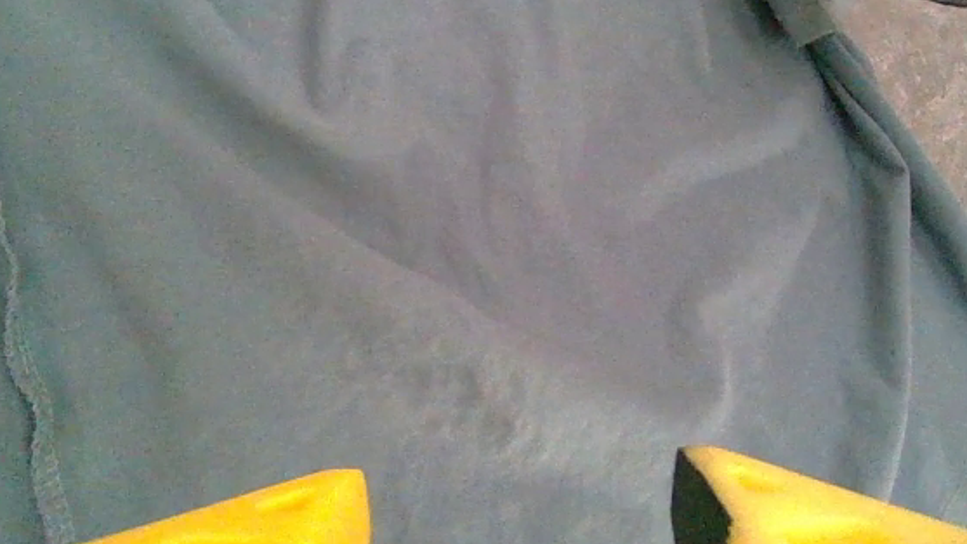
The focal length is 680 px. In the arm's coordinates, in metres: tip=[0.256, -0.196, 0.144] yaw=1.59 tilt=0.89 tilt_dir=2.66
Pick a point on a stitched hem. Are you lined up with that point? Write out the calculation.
Stitched hem: at (16, 334)
Where the gripper would land if lowered vertically: (297, 461)
Offset right in the image ~ -0.075 m
Offset up in the image ~ 0.033 m
Image right, in the arm's axes = (cos(yaw), sin(yaw)) = (cos(1.59), sin(1.59)) = (-0.019, 1.000)
Image up, in the arm's axes = (-sin(yaw), cos(yaw)) = (-1.000, -0.019)
Move = offset right * image right + offset up * image up = -0.075 * (-0.019, 1.000) + 0.033 * (-1.000, -0.019) = (-0.032, -0.076) m
New position = tip + move = (0.256, -0.196) + (-0.032, -0.076) = (0.224, -0.272) m
Length of the move = sqrt((-0.032)**2 + (-0.076)**2) = 0.082 m
Lined up (within 0.02 m)? 0.082 >= 0.02, so no
